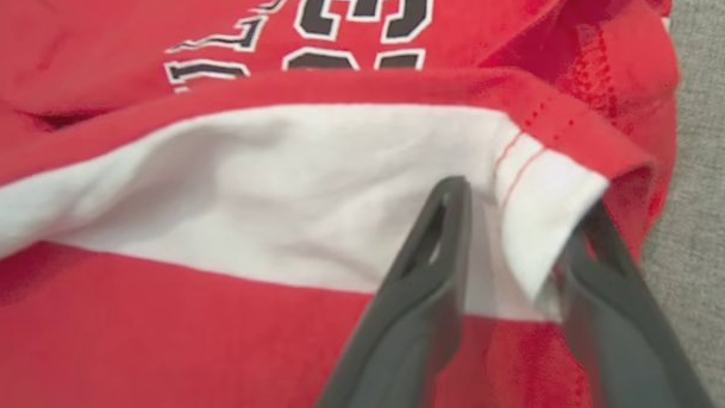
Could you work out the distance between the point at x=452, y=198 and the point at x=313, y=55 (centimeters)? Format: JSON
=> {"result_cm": 5.1}
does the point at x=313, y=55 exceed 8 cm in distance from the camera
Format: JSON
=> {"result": true}
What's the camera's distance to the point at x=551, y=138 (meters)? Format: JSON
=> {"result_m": 0.087}
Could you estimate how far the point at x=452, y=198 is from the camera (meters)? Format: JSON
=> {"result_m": 0.091}
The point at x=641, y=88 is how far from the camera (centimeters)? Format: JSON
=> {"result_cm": 10.2}
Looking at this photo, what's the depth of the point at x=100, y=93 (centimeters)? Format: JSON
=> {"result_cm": 15.7}
